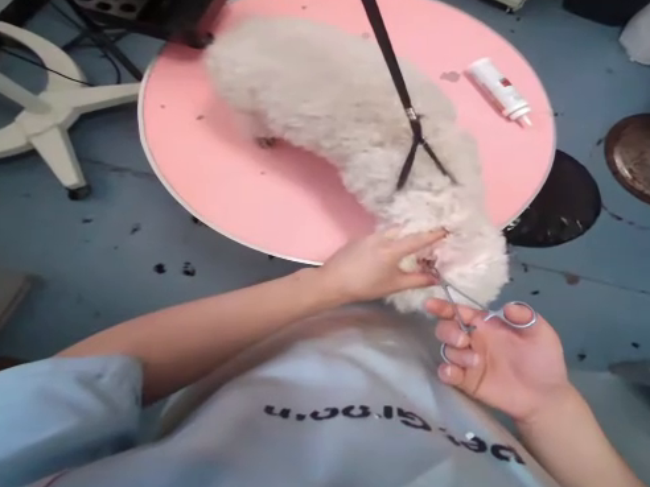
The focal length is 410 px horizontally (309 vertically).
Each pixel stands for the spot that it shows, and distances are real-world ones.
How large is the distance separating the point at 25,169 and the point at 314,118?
1.507 m

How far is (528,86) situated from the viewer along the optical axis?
2.207ft

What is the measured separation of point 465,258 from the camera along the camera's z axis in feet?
1.397

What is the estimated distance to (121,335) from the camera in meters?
0.372

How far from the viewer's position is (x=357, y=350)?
0.394m

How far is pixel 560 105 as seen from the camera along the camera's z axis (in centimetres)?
159.8

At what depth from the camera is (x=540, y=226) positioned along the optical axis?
0.916m

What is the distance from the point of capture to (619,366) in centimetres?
156.6

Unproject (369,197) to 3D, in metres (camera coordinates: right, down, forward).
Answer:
(0.051, -0.070, 0.466)

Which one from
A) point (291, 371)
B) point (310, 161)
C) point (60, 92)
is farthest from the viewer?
point (60, 92)

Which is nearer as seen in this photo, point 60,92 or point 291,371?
point 291,371

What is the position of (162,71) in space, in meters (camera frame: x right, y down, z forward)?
(-0.277, -0.390, 0.698)

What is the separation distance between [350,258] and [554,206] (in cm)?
73.6

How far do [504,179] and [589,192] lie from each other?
1.291 feet

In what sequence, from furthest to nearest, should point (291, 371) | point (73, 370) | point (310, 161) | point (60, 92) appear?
point (60, 92) > point (310, 161) > point (291, 371) > point (73, 370)

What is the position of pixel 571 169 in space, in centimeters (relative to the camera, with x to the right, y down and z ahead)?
(62.6, -24.0, 94.2)

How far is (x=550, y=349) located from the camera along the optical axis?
1.101ft

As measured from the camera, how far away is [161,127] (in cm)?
69.4

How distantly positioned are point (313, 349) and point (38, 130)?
1469 mm

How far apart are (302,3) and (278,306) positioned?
74.7 centimetres

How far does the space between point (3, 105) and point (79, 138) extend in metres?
0.239

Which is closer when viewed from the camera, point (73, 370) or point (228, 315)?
point (73, 370)

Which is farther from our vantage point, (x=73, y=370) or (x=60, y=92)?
(x=60, y=92)
